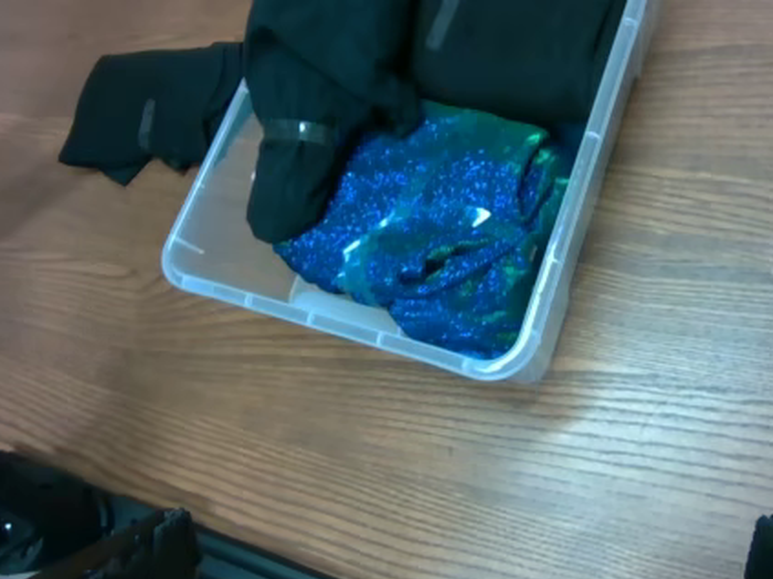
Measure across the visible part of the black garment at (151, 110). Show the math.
Real size ≈ 15.0 cm
Edge pixels: (126, 183), (172, 52)
Size in pixels = √((172 - 126)² + (183 - 52)²) = 139 px
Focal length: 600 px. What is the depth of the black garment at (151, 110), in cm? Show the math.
Depth = focal length × real size / size in pixels = 600 × 15.0 / 139 = 64.7 cm
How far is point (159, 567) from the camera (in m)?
0.08
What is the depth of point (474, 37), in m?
0.42
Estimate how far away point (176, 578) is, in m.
0.09
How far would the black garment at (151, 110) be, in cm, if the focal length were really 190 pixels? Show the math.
Depth = focal length × real size / size in pixels = 190 × 15.0 / 139 = 20.5 cm
